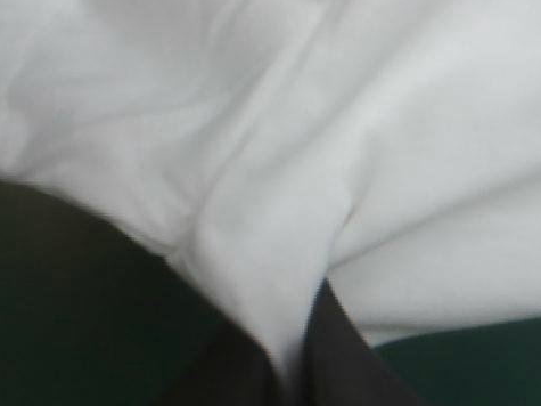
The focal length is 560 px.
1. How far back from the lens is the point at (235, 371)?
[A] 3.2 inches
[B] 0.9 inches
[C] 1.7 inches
[A] 3.2 inches
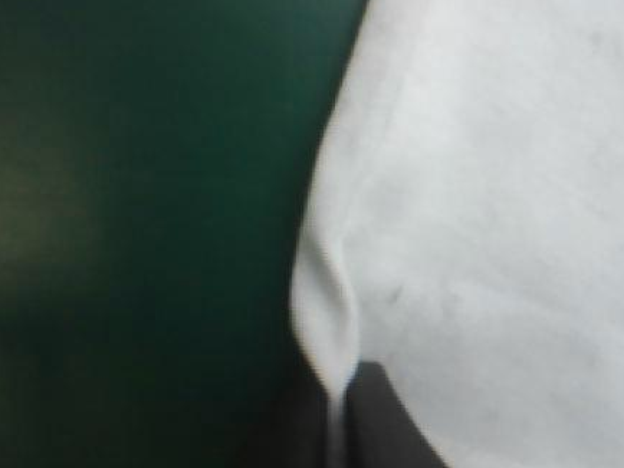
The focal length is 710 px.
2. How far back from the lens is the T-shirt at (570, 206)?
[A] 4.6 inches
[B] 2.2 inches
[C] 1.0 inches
[A] 4.6 inches
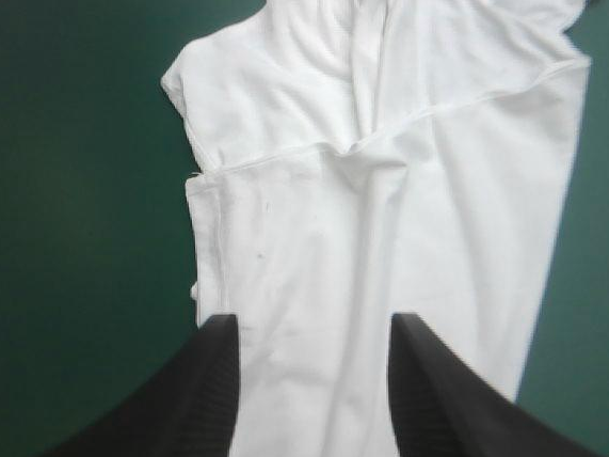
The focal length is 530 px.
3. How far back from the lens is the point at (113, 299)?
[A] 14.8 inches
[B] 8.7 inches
[A] 14.8 inches
